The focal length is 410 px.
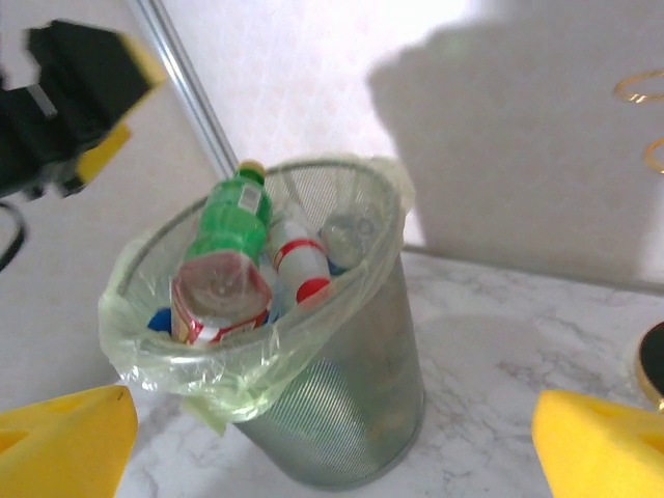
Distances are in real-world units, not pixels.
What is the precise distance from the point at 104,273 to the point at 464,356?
2.010 feet

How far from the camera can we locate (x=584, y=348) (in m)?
0.488

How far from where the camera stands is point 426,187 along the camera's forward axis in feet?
2.079

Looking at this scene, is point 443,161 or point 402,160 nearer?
point 443,161

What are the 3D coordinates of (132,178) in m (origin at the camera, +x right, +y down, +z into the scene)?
(-0.360, -0.133, 0.733)

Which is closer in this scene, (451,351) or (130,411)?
(130,411)

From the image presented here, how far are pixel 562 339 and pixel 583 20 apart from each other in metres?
0.356

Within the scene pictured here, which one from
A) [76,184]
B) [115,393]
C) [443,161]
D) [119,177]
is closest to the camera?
[115,393]

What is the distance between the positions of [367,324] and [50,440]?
0.818 feet

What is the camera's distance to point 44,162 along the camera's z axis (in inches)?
9.11

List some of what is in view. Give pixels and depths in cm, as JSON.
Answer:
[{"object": "bottles", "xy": [233, 213], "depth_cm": 34.7}, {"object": "bin", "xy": [342, 414], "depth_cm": 34.2}]

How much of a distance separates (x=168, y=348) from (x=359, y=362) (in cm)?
14.2

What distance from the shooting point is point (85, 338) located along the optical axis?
2.327 feet

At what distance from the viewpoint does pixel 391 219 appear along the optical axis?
0.317 meters

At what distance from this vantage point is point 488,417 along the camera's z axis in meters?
0.460

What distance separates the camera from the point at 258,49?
2.088 feet

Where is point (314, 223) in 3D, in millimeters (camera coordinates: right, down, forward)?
(-20, -34, 485)

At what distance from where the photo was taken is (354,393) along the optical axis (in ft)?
1.098
